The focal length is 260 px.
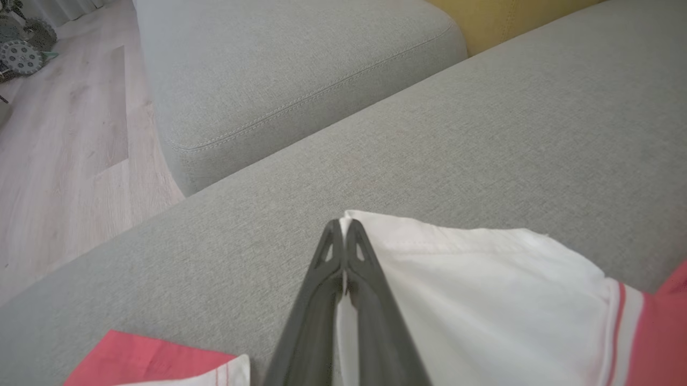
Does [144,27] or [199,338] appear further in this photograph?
[144,27]

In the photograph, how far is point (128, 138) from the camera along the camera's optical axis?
980mm

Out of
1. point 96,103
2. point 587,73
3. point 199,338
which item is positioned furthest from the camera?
point 96,103

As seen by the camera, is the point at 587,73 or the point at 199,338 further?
the point at 587,73

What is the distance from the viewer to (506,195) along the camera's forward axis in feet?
0.630

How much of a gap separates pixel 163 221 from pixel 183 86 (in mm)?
278

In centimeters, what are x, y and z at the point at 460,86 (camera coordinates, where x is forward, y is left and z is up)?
(28.6, -12.9, 13.1)

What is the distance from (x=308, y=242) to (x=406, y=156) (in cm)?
11.4

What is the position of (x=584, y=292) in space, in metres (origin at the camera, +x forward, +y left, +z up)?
(0.143, -0.136, -0.050)

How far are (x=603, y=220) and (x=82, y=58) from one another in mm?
2471

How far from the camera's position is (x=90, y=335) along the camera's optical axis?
0.616ft

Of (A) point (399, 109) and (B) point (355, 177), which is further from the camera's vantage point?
(A) point (399, 109)

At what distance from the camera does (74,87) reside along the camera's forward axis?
1.327 meters

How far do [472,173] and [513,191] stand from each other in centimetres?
3.2

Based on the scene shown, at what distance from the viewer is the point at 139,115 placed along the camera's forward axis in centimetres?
105.8

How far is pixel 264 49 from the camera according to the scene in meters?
0.423

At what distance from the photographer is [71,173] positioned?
0.916 metres

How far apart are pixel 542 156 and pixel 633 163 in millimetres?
66

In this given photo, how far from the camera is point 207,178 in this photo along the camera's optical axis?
1.258ft

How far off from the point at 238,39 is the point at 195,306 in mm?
457

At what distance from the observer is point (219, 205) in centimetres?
24.8

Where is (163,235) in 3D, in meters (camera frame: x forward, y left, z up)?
(0.240, 0.167, -0.028)

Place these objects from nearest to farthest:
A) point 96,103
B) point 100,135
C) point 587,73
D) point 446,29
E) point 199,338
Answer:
point 199,338 → point 587,73 → point 446,29 → point 100,135 → point 96,103
